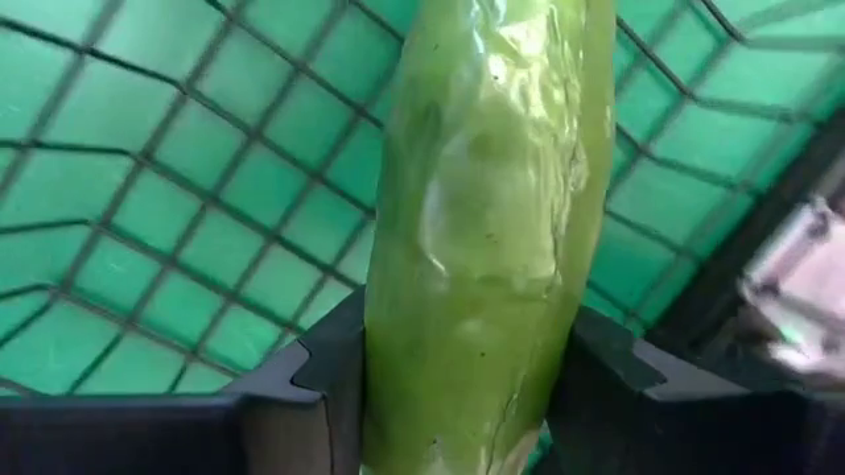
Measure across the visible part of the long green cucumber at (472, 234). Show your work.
True size ≈ 3.9 cm
Endpoints: (376, 222), (594, 251)
Apparent size = sqrt((594 - 376)^2 + (251 - 222)^2) = 220 px
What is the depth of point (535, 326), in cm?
7.0
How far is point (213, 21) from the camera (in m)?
0.14
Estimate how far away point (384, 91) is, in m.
0.15
